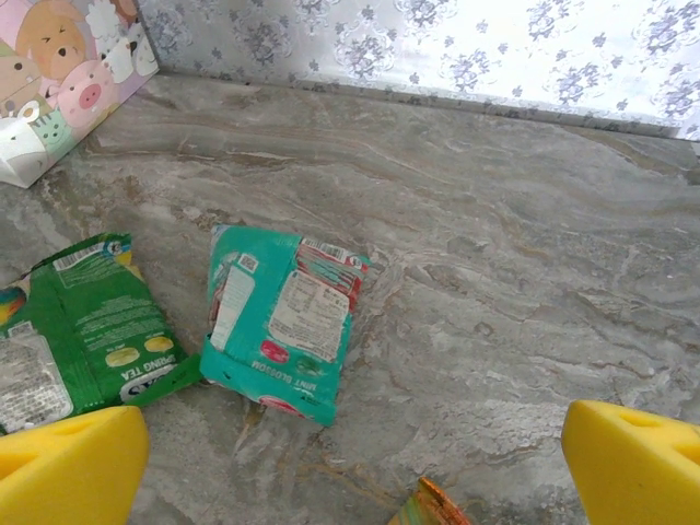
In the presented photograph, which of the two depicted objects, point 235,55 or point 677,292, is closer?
point 677,292

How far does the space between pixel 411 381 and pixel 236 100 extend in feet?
1.172

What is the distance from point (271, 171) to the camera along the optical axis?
412 millimetres

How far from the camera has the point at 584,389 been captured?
0.302m

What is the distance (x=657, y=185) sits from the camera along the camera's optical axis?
420mm

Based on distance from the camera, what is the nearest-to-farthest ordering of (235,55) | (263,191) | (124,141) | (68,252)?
(68,252)
(263,191)
(124,141)
(235,55)

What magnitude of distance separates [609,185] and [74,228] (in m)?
0.498

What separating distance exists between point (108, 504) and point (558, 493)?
273 mm

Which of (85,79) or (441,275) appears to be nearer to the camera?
(441,275)

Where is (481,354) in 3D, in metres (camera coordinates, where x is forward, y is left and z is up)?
(0.315, -0.096, -0.068)

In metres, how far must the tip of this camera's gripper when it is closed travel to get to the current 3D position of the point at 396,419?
0.208

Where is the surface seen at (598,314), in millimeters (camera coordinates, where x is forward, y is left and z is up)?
(337, -197, -41)

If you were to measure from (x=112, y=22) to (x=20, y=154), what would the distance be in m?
0.161

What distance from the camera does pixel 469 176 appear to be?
41.8cm

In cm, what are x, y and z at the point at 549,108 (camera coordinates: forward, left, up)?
(48.5, -22.6, 17.6)

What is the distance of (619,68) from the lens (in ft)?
1.434

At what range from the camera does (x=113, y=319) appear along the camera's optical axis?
10.90 inches

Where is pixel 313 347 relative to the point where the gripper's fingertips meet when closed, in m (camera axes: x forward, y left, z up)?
(0.176, 0.025, -0.018)

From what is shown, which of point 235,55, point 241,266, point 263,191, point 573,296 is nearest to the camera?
point 241,266

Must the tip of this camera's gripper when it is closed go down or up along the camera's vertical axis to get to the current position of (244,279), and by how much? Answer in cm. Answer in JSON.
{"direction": "up", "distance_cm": 2.5}

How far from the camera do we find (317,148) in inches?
17.01

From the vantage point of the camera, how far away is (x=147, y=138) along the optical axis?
0.432 m

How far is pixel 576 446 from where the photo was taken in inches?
3.53

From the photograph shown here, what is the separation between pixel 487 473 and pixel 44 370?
0.901 ft

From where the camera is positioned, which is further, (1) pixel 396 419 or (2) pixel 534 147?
(2) pixel 534 147

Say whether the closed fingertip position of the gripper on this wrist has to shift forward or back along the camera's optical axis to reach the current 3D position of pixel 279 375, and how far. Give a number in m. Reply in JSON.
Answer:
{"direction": "forward", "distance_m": 0.160}

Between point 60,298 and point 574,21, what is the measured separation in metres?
0.500
